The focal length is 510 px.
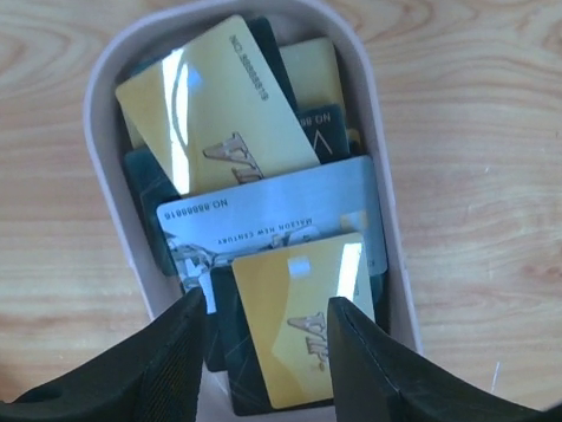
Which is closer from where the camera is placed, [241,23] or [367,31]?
[241,23]

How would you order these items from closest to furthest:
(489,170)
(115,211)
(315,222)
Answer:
(115,211)
(315,222)
(489,170)

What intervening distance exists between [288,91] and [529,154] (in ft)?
0.374

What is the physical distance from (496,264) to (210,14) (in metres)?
0.166

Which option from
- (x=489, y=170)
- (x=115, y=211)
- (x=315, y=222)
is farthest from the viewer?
(x=489, y=170)

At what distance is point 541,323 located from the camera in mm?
245

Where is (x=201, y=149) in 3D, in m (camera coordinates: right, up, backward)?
(-0.031, 0.023, -0.195)

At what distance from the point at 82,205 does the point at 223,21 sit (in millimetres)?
104

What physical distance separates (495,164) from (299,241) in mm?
95

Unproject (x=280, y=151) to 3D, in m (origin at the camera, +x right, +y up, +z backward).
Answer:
(0.000, 0.022, -0.196)

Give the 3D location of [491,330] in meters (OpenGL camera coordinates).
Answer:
(0.102, -0.058, -0.245)

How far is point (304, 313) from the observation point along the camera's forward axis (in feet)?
0.713

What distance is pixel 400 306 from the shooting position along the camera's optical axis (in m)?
0.207

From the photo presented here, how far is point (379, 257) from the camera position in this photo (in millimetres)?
214

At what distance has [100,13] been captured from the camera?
0.685ft

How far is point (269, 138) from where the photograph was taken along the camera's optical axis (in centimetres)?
19.4

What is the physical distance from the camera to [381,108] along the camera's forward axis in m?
0.220

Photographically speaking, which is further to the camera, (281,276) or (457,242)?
(457,242)

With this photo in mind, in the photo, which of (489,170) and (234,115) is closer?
(234,115)

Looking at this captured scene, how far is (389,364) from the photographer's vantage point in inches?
3.52

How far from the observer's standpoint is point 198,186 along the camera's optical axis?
0.199 meters

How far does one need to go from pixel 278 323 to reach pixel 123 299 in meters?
0.075

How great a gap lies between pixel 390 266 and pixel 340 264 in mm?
22
